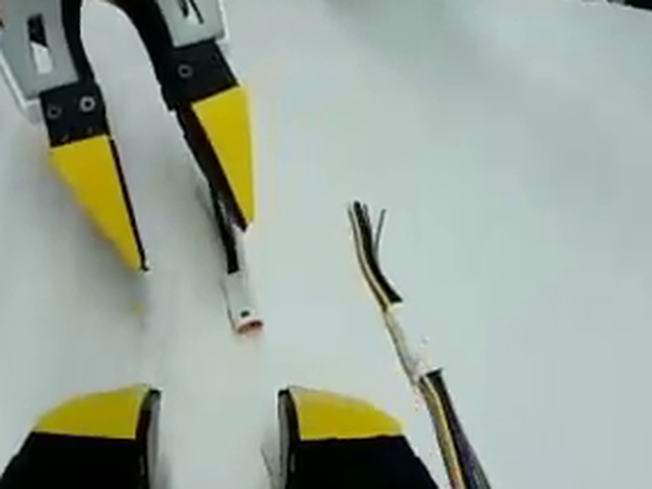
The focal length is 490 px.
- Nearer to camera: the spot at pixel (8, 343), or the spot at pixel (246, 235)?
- The spot at pixel (8, 343).
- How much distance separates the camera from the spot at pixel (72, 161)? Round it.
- 0.14 metres.
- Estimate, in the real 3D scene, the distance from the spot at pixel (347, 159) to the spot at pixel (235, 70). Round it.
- 0.13 metres.
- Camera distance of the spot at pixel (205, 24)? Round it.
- 0.16 metres.
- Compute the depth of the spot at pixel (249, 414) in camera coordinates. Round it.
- 0.16 metres.
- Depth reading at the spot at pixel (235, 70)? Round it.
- 0.33 metres.
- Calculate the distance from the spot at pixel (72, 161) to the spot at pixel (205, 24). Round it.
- 0.07 metres.
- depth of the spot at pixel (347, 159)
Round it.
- 0.27 metres.
